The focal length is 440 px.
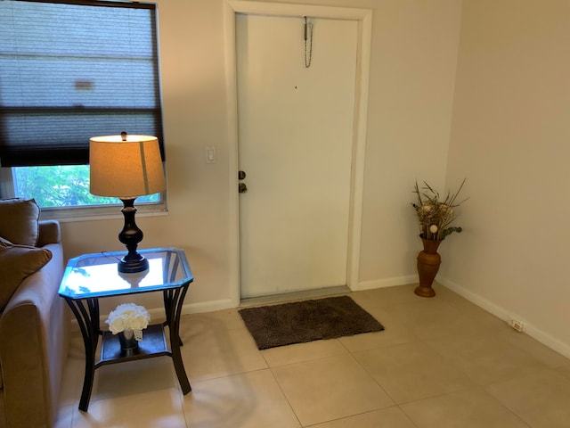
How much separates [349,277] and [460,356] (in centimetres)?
110

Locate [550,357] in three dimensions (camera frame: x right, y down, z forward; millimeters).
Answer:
(1594, 857, 2646)

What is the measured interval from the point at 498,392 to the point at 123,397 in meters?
1.94

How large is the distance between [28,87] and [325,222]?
7.01ft

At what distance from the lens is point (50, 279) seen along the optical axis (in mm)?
2129

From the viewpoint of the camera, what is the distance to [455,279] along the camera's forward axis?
355 centimetres

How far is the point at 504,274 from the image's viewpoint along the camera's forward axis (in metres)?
3.07

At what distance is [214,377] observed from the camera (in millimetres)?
2410

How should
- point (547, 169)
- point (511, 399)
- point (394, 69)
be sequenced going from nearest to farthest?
point (511, 399) → point (547, 169) → point (394, 69)

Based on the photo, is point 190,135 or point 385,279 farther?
point 385,279

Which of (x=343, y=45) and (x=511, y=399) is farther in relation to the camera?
(x=343, y=45)

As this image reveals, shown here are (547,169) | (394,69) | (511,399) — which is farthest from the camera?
(394,69)

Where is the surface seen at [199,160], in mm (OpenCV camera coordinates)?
(-558, -347, 2895)

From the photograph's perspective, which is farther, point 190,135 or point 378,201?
point 378,201

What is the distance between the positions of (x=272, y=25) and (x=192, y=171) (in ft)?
3.65

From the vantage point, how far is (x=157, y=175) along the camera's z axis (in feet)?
7.45

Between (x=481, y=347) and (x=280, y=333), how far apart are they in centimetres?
125

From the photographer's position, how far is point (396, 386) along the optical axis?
92.7 inches

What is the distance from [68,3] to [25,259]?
148 centimetres

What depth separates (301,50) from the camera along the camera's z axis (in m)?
3.04

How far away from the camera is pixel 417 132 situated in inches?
134

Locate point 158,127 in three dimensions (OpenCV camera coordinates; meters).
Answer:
(-0.81, -0.55, 2.80)

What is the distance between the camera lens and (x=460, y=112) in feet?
11.1
